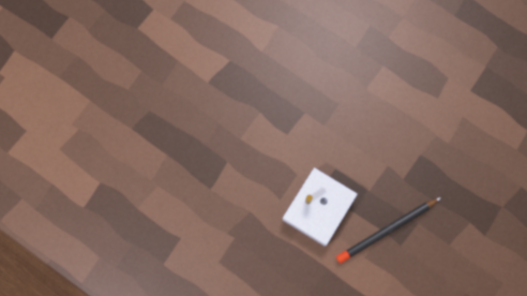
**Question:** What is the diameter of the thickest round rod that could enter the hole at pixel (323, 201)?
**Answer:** 0.3 inches

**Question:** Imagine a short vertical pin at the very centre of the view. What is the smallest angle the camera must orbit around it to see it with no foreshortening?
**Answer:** 75°

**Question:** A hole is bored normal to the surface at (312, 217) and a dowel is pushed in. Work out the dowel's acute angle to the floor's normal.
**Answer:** 0°

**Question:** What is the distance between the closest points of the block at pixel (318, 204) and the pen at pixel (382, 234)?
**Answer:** 0.6 inches

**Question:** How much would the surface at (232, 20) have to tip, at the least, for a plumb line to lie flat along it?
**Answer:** 90°

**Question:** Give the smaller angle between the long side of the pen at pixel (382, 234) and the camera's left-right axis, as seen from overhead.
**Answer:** 30°

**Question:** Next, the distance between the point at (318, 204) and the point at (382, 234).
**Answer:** 2.9 inches

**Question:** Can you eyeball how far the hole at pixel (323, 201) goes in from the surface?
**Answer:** 0.3 inches

